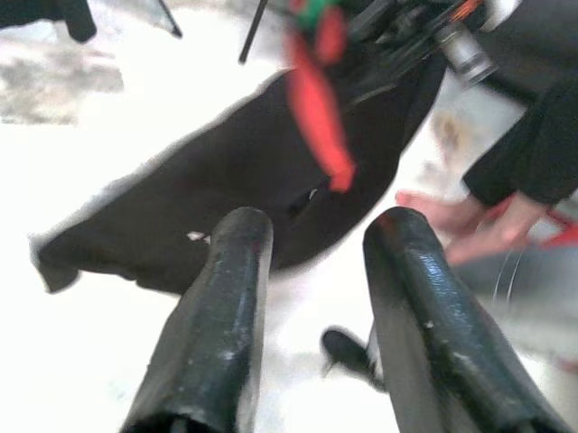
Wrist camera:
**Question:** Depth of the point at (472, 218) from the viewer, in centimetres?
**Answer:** 95.8

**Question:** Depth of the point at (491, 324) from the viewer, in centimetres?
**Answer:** 6.9

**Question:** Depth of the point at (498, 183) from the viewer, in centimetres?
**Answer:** 87.9

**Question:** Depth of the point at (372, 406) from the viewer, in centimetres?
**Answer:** 74.0

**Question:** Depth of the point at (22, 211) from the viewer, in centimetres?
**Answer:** 78.1

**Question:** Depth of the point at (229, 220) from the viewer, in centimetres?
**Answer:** 10.1

